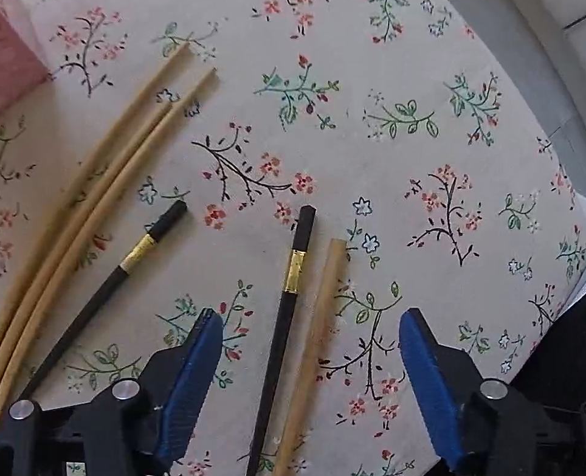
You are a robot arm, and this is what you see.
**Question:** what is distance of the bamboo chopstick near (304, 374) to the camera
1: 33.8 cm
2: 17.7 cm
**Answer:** 2

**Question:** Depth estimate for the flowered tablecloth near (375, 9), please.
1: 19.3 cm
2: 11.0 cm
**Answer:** 1

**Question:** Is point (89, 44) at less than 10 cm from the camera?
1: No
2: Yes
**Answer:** 1

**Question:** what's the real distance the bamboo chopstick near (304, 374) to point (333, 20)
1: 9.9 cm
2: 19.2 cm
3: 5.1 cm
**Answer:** 2

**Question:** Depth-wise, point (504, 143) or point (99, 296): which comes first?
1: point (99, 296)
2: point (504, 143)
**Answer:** 1

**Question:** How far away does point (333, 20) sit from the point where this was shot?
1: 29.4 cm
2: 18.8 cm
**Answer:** 2

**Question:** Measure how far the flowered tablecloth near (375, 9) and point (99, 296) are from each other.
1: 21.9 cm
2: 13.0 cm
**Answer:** 1

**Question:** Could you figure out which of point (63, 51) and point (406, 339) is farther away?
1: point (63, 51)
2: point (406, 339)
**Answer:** 1

